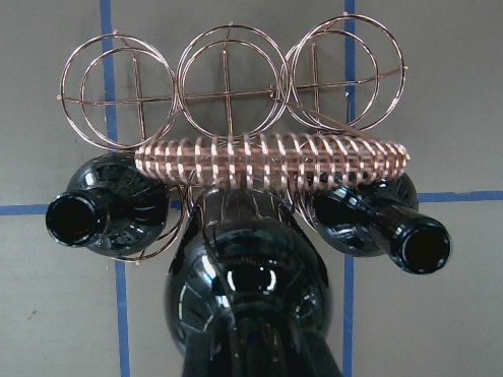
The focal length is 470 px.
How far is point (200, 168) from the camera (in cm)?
15.5
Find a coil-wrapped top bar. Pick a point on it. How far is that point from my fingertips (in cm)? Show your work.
Where the fingertips would meet: pixel (255, 361), depth ≈ 16.0 cm
Coil-wrapped top bar: pixel (293, 163), depth ≈ 15.4 cm
Forward = object depth - fingertip depth = 15.4 - 16.0 = -0.6 cm
Right of the fingertips ≈ 1.2 cm
Down from the fingertips ≈ -6.7 cm
Total distance = sqrt(forward^2 + right^2 + down^2) = sqrt((-0.6)^2 + 1.2^2 + (-6.7)^2) = 6.8 cm
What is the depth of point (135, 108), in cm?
46.7
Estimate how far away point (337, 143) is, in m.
0.160
